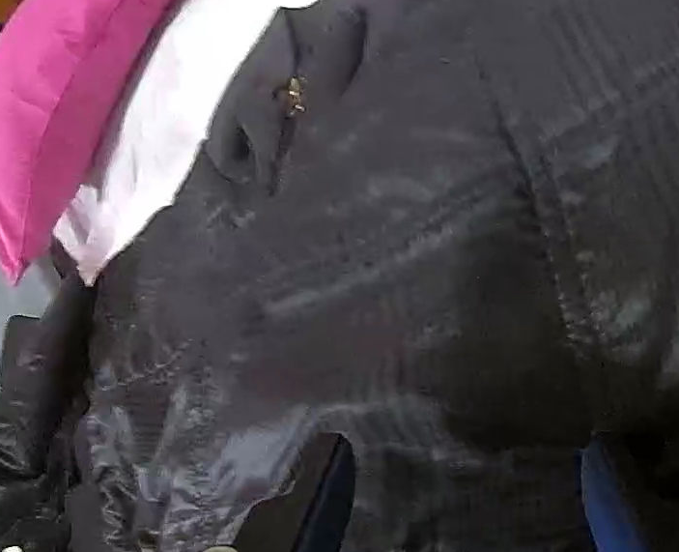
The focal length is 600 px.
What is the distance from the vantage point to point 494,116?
155 mm

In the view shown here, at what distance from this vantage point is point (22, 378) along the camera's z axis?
1.184ft

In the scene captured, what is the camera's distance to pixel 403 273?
0.516ft

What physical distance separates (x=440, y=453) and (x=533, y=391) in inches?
1.07

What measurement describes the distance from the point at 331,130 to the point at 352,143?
1.11 inches

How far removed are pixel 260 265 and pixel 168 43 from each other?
1.197 feet

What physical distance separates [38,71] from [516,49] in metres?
0.440

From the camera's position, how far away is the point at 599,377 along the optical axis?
0.111 meters

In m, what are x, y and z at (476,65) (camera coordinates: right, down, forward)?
(0.042, -0.068, 0.179)

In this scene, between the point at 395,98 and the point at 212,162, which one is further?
the point at 212,162

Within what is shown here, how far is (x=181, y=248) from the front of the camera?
32.8 centimetres

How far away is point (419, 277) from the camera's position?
5.98 inches

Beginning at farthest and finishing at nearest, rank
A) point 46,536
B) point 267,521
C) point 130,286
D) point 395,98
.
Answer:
1. point 130,286
2. point 46,536
3. point 395,98
4. point 267,521

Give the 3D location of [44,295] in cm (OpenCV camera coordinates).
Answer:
(-35.5, 2.0, 64.9)

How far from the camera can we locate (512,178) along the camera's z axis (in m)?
0.143

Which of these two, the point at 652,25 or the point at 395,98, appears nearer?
the point at 652,25

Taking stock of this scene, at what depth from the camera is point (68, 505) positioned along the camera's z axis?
320mm

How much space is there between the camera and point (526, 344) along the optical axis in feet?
0.407

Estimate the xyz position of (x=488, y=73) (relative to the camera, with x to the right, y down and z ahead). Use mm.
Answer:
(43, -62, 169)

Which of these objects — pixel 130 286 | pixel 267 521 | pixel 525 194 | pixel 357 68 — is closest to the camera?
pixel 267 521

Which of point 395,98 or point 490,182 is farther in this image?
point 395,98

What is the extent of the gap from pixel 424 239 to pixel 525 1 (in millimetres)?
100

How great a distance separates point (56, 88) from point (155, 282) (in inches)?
9.35
